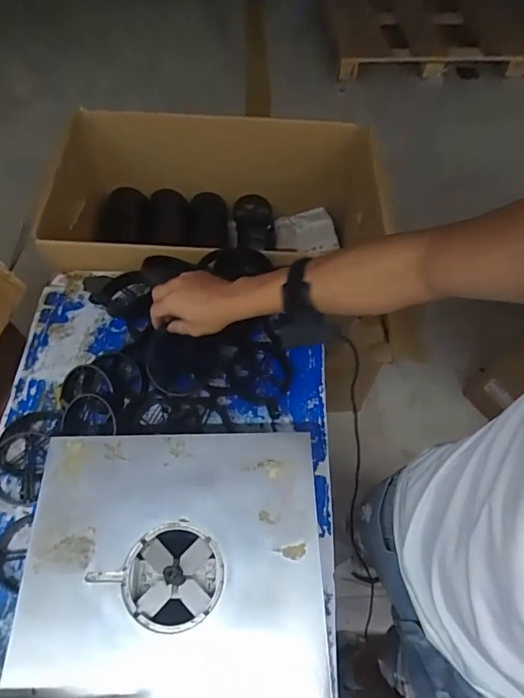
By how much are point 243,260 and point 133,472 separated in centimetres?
37.9

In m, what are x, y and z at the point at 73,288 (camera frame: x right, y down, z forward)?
(-0.340, -0.108, 0.822)

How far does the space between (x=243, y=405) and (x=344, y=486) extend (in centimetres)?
77.7

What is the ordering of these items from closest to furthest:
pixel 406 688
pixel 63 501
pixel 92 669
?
pixel 92 669 → pixel 63 501 → pixel 406 688

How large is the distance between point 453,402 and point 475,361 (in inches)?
6.13

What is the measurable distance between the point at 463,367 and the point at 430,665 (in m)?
1.14

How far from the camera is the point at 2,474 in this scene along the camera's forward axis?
0.63 meters

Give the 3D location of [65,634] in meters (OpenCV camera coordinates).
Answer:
(-0.185, 0.270, 0.412)

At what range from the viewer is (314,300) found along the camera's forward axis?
52.1 cm

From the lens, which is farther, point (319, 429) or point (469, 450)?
point (319, 429)

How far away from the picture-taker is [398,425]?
61.25 inches

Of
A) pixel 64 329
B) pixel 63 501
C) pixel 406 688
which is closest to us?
pixel 63 501

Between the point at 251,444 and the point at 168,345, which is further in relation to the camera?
the point at 168,345

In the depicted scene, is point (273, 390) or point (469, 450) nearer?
point (469, 450)

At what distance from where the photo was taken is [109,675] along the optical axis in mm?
393

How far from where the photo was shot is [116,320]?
782 millimetres

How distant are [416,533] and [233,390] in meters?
0.35

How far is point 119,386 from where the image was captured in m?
0.71

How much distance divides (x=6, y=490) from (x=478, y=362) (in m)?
1.41

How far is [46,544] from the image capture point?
0.45 m

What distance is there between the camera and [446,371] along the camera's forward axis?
4.934 ft

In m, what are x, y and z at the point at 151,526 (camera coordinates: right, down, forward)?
(-0.117, 0.189, 0.469)

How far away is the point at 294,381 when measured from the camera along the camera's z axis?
2.423 feet
